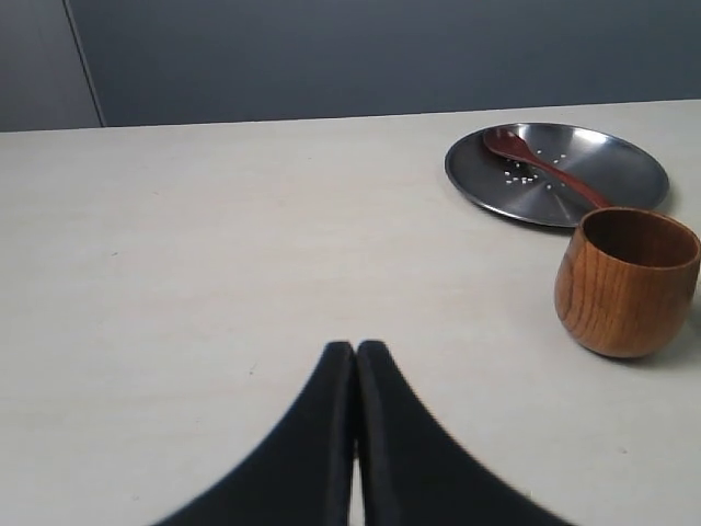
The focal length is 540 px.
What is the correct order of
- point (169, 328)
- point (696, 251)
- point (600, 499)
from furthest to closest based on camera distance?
point (169, 328)
point (696, 251)
point (600, 499)

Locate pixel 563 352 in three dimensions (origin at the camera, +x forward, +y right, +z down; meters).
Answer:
(0.346, 0.137, 0.072)

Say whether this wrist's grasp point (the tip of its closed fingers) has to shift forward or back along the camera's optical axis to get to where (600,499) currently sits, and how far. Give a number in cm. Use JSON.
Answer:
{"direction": "forward", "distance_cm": 14.9}

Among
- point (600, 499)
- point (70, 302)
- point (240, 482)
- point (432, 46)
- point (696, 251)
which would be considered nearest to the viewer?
point (240, 482)

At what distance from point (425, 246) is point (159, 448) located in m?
0.249

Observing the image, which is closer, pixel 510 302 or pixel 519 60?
pixel 510 302

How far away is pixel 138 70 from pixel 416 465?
963 mm

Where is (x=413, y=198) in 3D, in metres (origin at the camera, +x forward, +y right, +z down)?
(0.511, 0.062, -0.038)

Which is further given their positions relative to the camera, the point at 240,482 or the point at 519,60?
the point at 519,60

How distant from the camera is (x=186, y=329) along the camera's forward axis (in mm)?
374

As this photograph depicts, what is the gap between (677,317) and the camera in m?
0.309

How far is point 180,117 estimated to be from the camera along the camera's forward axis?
3.134ft

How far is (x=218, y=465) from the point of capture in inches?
11.41

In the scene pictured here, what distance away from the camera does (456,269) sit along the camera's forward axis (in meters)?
0.419

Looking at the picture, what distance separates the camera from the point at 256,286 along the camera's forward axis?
0.409 m

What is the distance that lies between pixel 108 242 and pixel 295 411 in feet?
1.396

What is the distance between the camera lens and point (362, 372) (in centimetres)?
9.9

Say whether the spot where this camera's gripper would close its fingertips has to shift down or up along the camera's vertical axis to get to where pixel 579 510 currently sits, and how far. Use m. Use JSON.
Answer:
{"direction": "down", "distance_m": 0.100}

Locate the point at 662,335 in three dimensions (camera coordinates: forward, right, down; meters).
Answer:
(0.314, 0.181, 0.056)

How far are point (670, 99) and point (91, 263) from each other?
96.0 cm

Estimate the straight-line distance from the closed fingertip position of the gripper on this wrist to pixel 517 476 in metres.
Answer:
0.202

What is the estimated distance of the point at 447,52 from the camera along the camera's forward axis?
35.09 inches

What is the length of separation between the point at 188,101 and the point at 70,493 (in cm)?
76.6

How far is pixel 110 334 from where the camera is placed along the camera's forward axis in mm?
372

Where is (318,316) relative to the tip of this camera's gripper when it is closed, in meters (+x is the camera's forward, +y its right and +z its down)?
(0.261, -0.023, 0.023)

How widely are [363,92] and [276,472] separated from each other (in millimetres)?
904

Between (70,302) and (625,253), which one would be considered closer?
(625,253)
